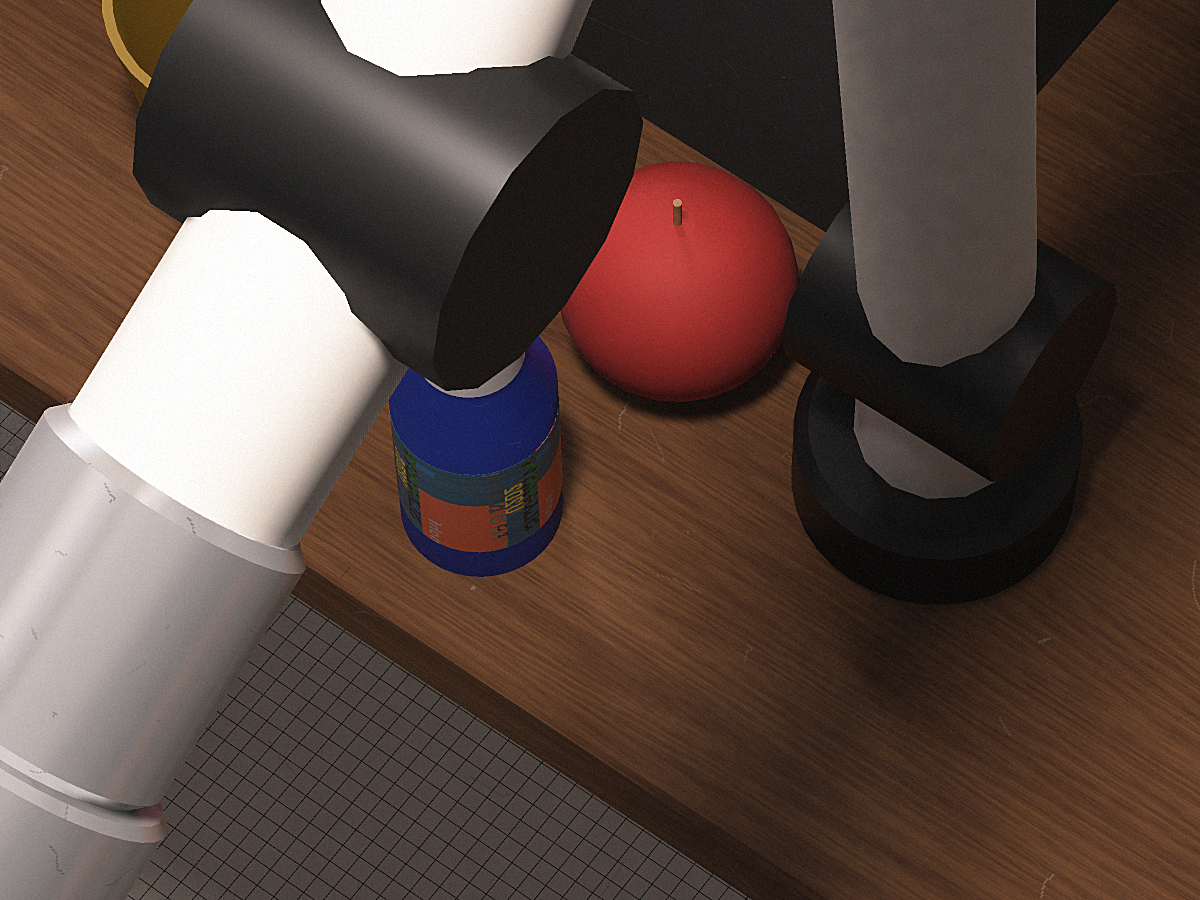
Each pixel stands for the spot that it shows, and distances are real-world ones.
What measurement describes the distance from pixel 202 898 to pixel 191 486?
148.1 cm

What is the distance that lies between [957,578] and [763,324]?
9.0 cm

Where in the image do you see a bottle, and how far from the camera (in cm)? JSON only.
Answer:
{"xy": [481, 466], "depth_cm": 125.6}

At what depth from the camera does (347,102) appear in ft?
2.602

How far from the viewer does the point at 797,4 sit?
127.9 cm

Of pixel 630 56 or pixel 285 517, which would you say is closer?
pixel 285 517

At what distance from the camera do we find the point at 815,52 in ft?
4.240

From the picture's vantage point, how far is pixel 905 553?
4.192 ft

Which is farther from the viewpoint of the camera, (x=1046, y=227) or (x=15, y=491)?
(x=1046, y=227)

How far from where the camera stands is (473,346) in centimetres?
81.2

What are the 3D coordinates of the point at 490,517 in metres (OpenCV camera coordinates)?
(-0.030, 0.019, 1.281)

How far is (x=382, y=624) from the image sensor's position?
4.309 feet

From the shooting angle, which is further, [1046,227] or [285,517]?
[1046,227]

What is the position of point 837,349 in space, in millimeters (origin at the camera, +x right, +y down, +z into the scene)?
(63, -27, 1231)

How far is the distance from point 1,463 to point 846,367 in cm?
121.8

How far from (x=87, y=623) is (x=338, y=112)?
100 mm

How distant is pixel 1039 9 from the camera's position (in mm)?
1344

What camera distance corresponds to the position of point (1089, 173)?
1376 millimetres
